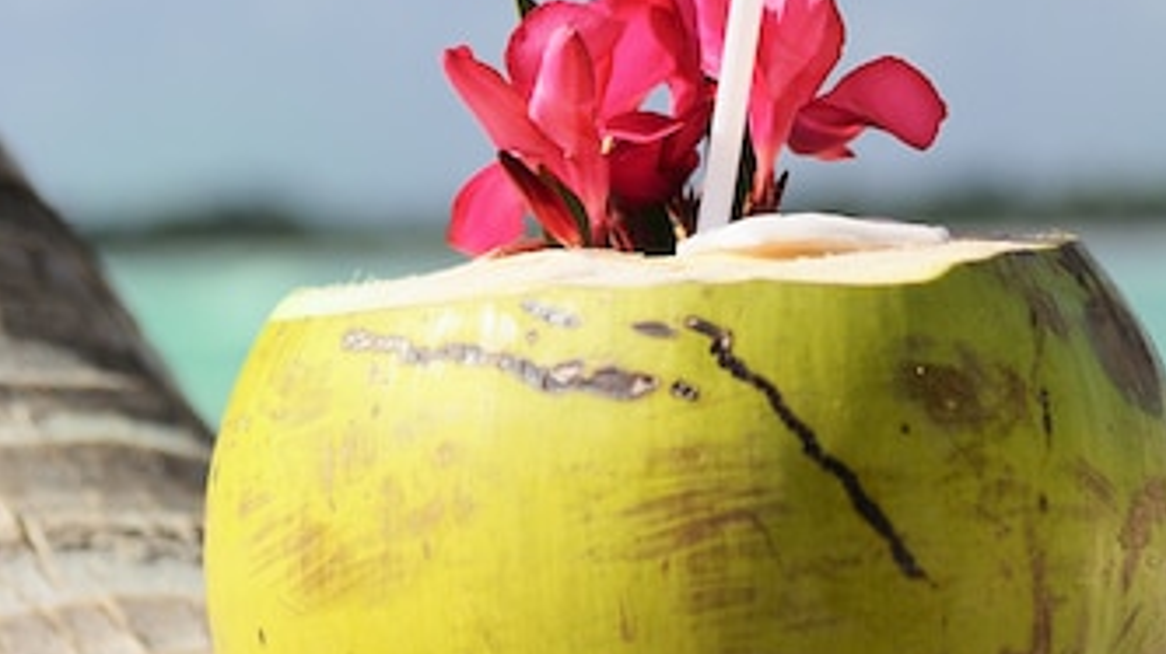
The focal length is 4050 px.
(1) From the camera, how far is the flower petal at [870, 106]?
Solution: Approx. 68.3cm
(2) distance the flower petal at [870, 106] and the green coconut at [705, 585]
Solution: Approx. 10.2cm
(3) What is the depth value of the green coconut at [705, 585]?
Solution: Approx. 61.5cm
